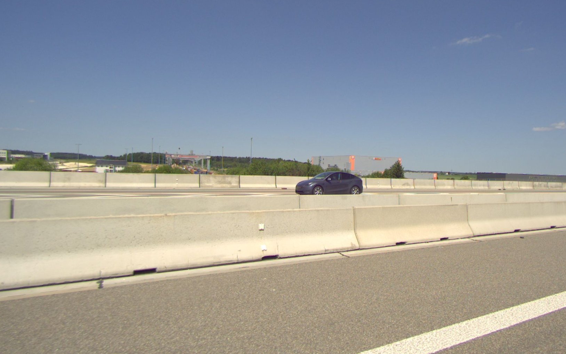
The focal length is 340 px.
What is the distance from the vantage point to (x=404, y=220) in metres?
7.79

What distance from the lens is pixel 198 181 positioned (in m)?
30.2

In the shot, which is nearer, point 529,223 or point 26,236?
point 26,236

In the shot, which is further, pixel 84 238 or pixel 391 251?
pixel 391 251

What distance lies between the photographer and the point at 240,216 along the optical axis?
6.00m

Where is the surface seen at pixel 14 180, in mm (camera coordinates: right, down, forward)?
(-18812, 257, 25341)

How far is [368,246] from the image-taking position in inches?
278

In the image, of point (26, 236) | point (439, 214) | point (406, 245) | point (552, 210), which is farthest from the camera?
point (552, 210)

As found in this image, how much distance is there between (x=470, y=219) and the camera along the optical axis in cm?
886

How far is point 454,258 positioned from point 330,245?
2.27 meters

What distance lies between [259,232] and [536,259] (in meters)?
5.07

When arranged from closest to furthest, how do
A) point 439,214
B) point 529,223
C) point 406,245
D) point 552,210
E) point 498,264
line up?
1. point 498,264
2. point 406,245
3. point 439,214
4. point 529,223
5. point 552,210

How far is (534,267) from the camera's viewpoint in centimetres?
552

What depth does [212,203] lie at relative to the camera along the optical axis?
26.8 ft

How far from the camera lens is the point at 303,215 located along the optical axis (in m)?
6.59

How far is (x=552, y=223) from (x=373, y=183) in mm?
13152

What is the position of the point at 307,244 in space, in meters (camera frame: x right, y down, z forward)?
(0.46, 1.20, 6.40)

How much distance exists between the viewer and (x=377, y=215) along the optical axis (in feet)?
24.4

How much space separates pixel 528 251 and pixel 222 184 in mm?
26175

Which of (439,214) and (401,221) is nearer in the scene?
(401,221)

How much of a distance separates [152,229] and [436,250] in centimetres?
523

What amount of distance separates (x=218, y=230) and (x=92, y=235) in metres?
1.79

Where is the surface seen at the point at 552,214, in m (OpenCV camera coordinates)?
(8.84, 1.19, 10.76)
